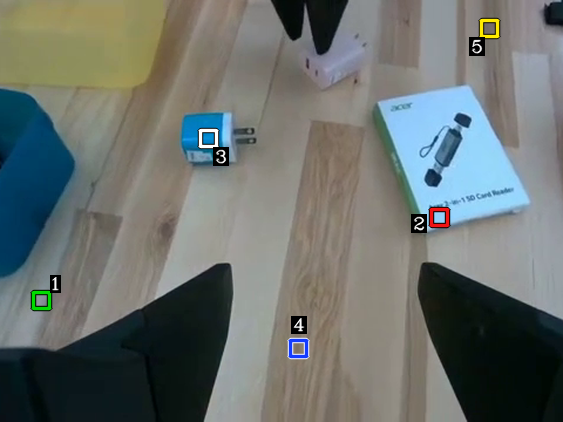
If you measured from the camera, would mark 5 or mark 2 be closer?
mark 2

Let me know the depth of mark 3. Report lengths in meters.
0.291

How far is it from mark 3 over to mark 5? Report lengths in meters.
0.310

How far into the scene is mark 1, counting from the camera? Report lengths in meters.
0.279

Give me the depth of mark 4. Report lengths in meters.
0.259

